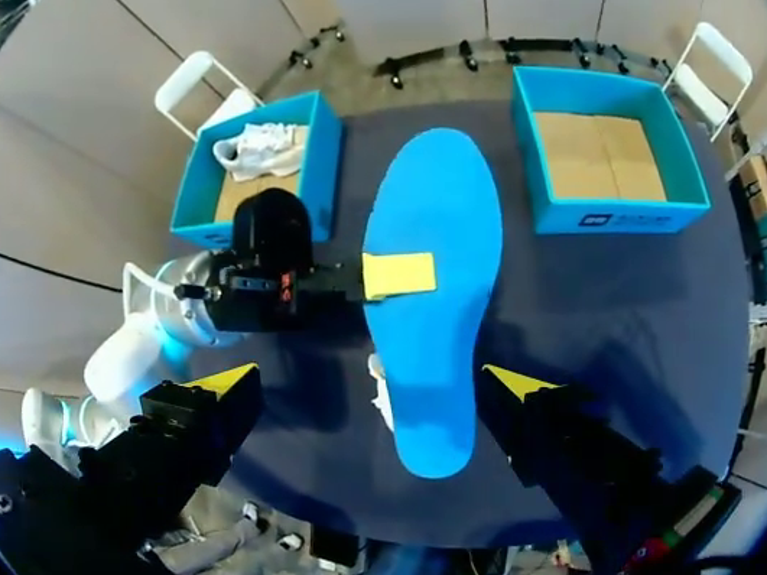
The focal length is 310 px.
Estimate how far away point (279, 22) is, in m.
1.67
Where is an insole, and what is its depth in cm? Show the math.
Location: (447, 201)
Opposite edges: (367, 303), (486, 303)
Span in the image = 486 - 367 = 119 px
Real span ≈ 7.2 cm
Depth = focal length × real span / span in the image = 310 × 7.2 / 119 = 18.8 cm
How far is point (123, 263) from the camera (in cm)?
124.1
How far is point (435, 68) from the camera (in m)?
1.63
